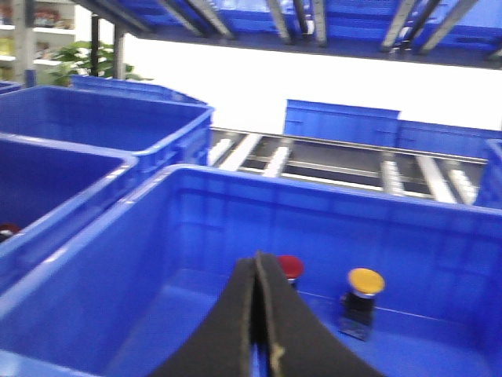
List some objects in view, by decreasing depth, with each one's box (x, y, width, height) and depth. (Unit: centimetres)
- blue plastic bin: [396, 120, 106, 39], 122.8 cm
- blue plastic bin: [326, 0, 73, 43], 117.1 cm
- blue plastic bin: [284, 100, 115, 47], 115.8 cm
- blue plastic bin: [413, 0, 89, 55], 108.6 cm
- metal shelf rack: [209, 128, 277, 76], 104.0 cm
- blue plastic bin: [71, 75, 136, 29], 85.3 cm
- blue plastic bin: [0, 81, 21, 13], 83.4 cm
- blue plastic bin: [0, 86, 213, 91], 82.2 cm
- blue plastic bin: [0, 134, 137, 159], 53.7 cm
- blue plastic bin: [0, 166, 502, 211], 39.0 cm

